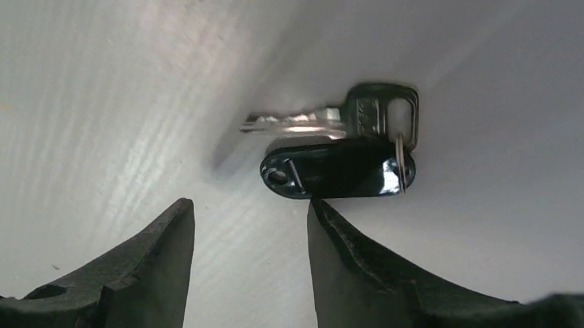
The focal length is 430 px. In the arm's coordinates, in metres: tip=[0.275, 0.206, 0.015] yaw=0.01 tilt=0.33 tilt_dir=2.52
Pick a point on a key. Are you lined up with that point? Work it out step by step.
Key: pixel (352, 120)
Where the gripper would land: (255, 192)
Gap right in the picture ≈ 0.029 m
Gap up in the picture ≈ 0.037 m
Picture right, in the arm's axes = (cos(yaw), sin(yaw)) = (cos(0.01), sin(0.01)) = (1.000, 0.010)
Picture up, in the arm's axes = (-sin(yaw), cos(yaw)) = (-0.010, 1.000)
Move = gap right × picture right + gap up × picture up = 0.029 × (1.000, 0.010) + 0.037 × (-0.010, 1.000) = (0.029, 0.037) m
Goal = tip + move = (0.275, 0.206) + (0.029, 0.037) = (0.304, 0.243) m
Distance to move = √(0.029² + 0.037²) = 0.047 m
Lined up (within 0.02 m)? 0.047 ≥ 0.02, so no
